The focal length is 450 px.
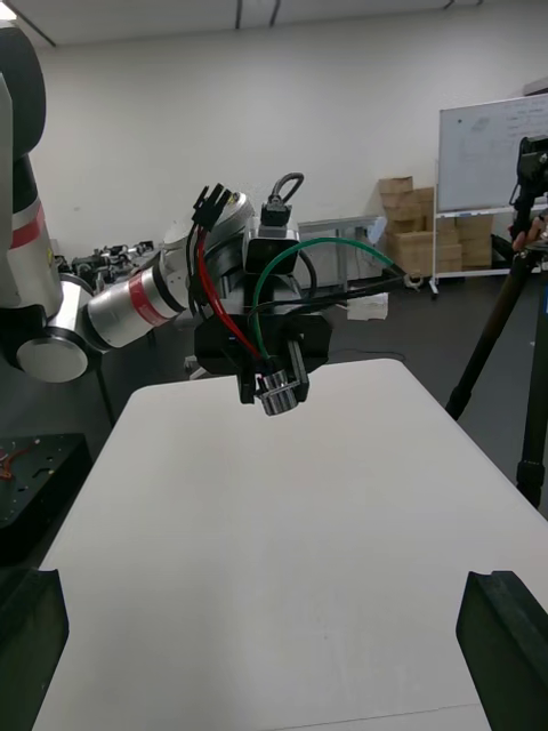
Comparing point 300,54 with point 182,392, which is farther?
point 300,54

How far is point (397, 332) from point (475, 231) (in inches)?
61.60

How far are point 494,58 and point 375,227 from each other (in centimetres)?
192.1

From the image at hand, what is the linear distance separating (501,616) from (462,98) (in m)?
5.423

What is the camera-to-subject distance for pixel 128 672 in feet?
1.600

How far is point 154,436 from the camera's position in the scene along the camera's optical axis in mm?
986

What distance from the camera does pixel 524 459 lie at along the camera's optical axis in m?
0.986

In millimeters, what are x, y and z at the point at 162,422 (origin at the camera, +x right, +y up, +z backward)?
(-245, -129, -1048)

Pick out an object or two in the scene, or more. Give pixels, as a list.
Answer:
- plug [210,206]

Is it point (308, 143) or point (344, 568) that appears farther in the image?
point (308, 143)

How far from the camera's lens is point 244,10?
407.6 cm

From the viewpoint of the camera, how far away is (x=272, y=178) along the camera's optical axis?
461.8cm

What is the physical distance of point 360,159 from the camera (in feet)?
14.934

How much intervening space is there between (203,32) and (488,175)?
2.999m

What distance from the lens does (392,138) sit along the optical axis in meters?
4.491

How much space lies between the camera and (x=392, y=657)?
47.2 centimetres

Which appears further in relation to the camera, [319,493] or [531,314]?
[531,314]

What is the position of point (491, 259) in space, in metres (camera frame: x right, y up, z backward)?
(2.168, 1.036, -4.320)
